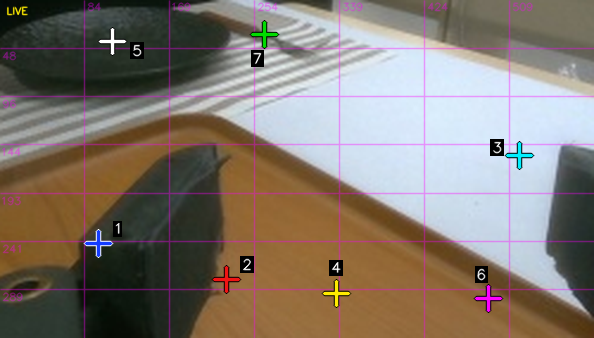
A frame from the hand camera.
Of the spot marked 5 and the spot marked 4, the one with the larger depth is the spot marked 5.
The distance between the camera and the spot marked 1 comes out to 0.063 m.
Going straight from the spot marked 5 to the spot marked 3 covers 0.399 m.
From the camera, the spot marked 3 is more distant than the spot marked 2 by 0.117 m.
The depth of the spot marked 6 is 0.245 m.
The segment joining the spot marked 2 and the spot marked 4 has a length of 0.053 m.
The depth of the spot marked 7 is 0.580 m.
